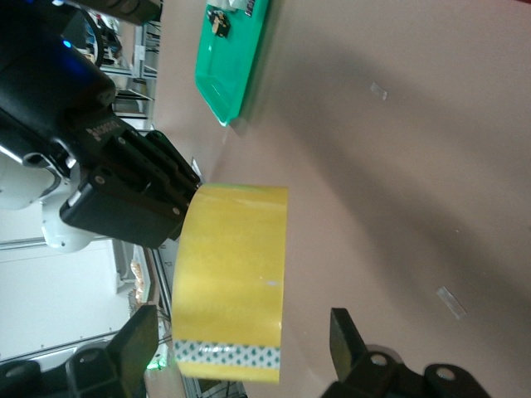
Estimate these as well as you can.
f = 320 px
- In the hand cam, gripper up or down to aim squarely at the tape?
- up
- In which direction and by how much should the end effector translate sideways to align with the tape?
- left by 0.5 centimeters
